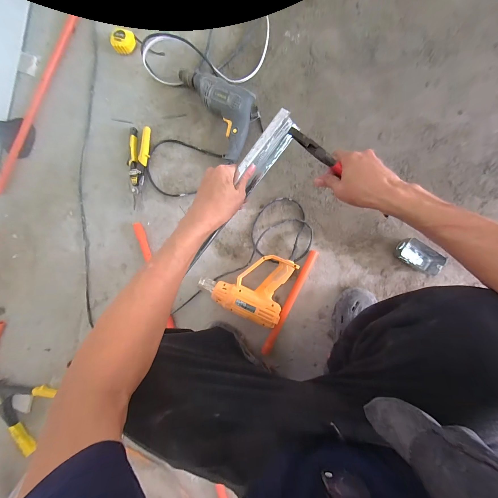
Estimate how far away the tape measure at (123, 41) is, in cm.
70.4
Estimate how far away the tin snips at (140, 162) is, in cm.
68.7
